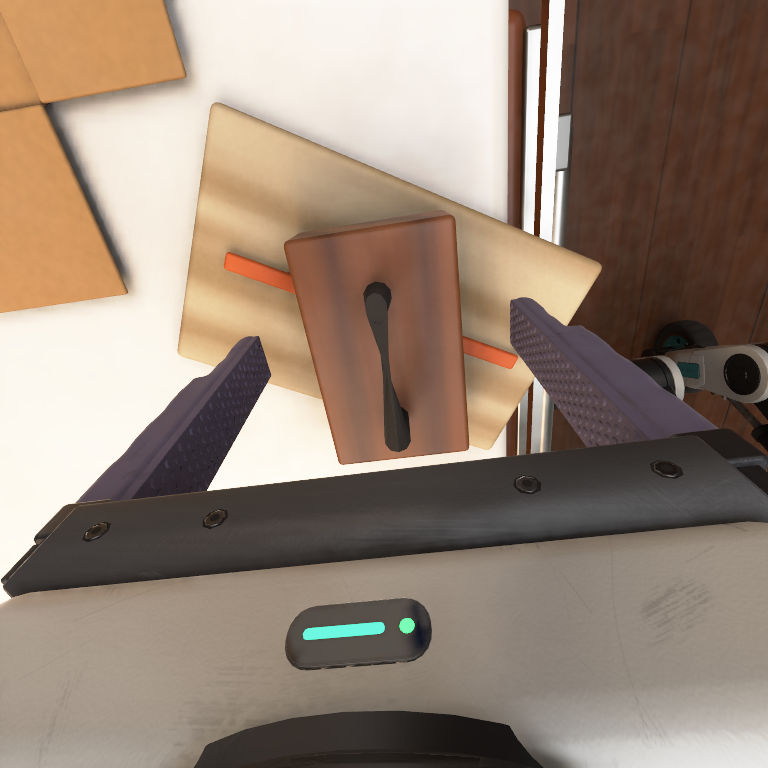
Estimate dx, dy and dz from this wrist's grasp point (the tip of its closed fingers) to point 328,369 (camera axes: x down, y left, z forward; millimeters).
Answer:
(16, 30, 3)

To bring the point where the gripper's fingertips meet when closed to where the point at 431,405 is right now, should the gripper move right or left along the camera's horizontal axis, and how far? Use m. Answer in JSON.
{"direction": "right", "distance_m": 0.026}

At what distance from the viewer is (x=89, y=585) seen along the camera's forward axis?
0.068 m

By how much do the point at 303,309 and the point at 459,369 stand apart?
0.086 m

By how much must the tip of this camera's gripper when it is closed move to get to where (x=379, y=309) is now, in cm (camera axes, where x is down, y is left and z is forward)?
(-0.9, 0.3, -3.4)

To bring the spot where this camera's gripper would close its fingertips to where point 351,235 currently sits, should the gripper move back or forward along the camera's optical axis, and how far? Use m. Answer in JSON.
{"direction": "back", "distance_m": 0.028}

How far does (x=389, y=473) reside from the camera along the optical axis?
0.260 ft

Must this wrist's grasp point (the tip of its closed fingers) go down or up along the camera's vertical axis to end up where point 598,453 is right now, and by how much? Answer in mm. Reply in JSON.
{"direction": "down", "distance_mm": 37}

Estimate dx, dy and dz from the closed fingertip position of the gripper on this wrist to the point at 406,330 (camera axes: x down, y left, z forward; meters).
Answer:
(-0.004, -0.011, -0.008)

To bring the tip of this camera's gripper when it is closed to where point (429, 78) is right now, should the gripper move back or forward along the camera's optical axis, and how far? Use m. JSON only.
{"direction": "back", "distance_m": 0.020}

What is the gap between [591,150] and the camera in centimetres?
97.9

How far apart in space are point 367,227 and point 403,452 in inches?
4.97

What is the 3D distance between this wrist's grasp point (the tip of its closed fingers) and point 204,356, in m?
0.118

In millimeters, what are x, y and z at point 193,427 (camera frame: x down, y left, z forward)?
(15, 65, 134)

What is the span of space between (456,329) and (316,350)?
73 millimetres

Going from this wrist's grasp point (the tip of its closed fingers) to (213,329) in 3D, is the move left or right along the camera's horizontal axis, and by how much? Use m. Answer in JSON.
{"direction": "left", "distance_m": 0.103}

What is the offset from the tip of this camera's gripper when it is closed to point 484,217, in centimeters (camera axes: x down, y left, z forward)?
(-6.5, -5.3, 0.2)

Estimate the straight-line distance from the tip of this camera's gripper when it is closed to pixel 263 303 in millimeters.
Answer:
78

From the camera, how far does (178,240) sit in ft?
0.722

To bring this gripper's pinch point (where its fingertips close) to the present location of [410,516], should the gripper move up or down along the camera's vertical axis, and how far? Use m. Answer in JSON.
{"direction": "down", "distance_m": 0.046}
